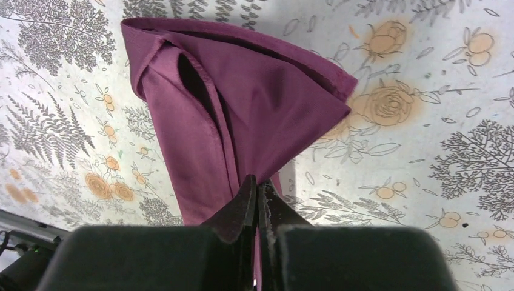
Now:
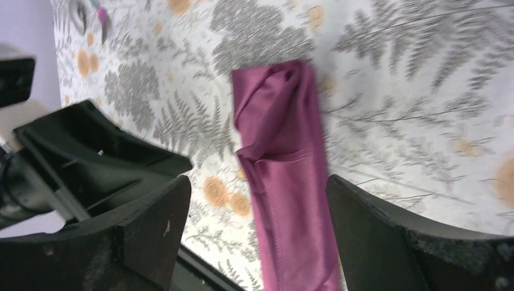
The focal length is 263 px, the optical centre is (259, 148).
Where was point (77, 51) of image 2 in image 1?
out of view
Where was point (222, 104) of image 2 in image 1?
[58, 100]
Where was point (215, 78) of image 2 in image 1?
[37, 73]
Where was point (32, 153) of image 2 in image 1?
out of view
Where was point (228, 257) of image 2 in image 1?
hidden
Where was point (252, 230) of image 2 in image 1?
[144, 211]
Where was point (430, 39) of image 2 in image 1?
out of view
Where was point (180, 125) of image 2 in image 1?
[34, 130]
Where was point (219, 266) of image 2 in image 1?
hidden
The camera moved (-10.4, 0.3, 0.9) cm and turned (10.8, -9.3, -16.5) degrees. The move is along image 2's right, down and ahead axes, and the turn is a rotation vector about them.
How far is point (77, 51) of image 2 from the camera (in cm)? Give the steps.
In image 1: out of view, so can't triangulate
Estimated depth ≈ 47.6 cm
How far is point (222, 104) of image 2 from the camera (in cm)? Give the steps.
In image 1: (58, 100)
Lens distortion: small
Without the rotation = (58, 100) rotated by (-10.8, 9.3, 16.5) degrees = (135, 109)
Parallax in x = 135 - 222 = -87 px
Pixels from centre = 135 - 259 = -124 px
Depth = (focal length × move right - pixels from centre × move ahead) / parallax = (263 × (-10.4) - (-124) × 0.9) / (-87) = (-2735.2 - (-111.6)) / (-87) = -2623.6 / (-87) = 30.2 cm
